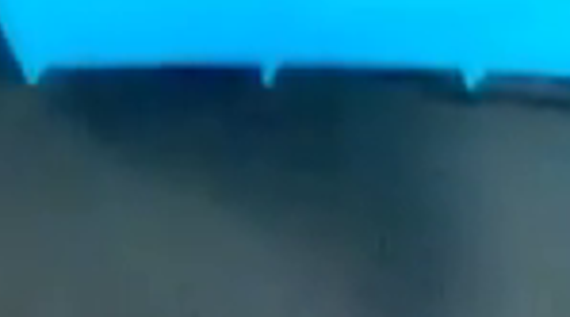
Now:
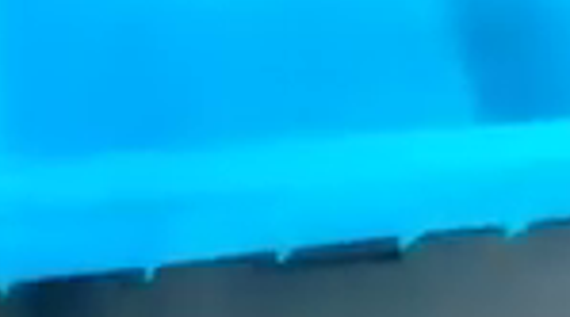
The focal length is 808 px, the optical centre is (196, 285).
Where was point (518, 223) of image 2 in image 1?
out of view
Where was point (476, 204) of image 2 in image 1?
out of view
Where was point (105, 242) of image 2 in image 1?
out of view
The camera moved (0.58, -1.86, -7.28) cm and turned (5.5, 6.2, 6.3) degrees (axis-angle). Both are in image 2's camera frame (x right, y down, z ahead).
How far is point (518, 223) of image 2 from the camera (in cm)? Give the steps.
Match in image 1: out of view, so can't triangulate
Depth by eye ≈ 20.8 cm
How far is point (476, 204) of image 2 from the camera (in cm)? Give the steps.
Match in image 1: out of view, so can't triangulate
Depth by eye ≈ 18.6 cm
